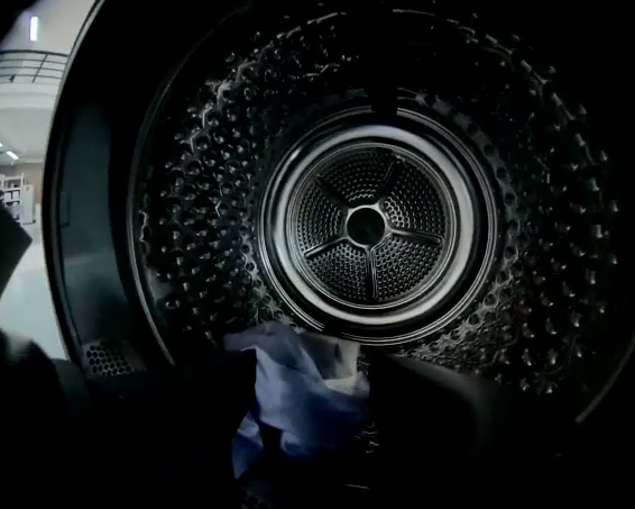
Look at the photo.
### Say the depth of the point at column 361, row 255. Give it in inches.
17 in, roughly.

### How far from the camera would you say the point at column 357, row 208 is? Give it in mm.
It's 417 mm away.

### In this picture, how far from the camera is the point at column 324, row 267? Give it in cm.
Roughly 45 cm.

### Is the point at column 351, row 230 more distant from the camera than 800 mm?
No.

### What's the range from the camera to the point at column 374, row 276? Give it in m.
The camera is 0.42 m from the point at column 374, row 276.

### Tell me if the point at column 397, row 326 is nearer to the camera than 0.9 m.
Yes.

